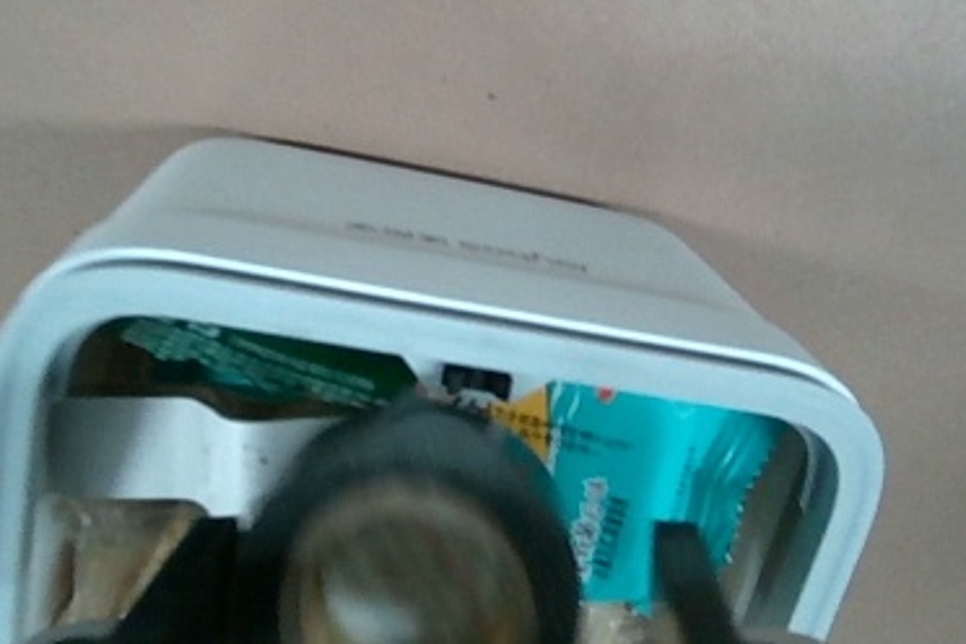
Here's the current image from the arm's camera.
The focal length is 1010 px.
What's the hand-relative offset to the bin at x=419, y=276? Use a full sentence. Move 0.4 centimeters to the left, 5.4 centimeters up and 1.0 centimeters forward.
Measure the sideways offset of the pale core from the jaws. Tell me briefly. 0.4 centimeters to the left or so.
